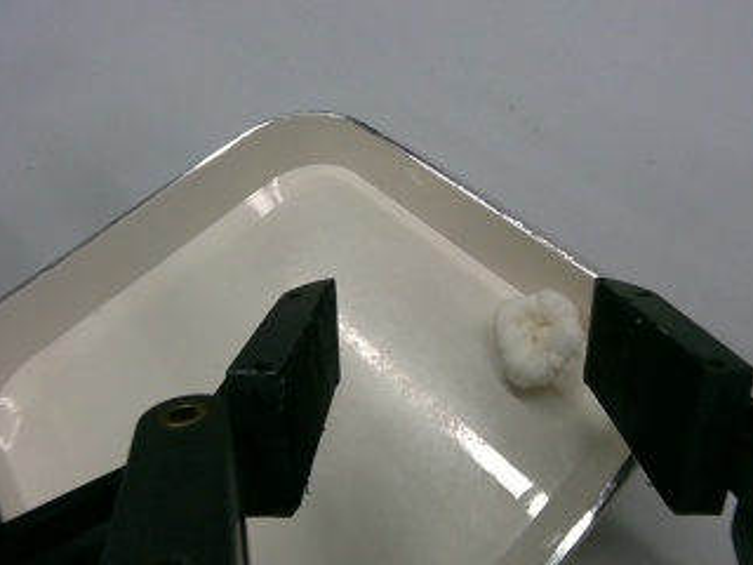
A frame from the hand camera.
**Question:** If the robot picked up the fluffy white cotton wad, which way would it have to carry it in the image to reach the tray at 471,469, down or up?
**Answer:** down

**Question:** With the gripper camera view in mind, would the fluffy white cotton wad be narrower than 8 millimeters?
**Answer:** nope

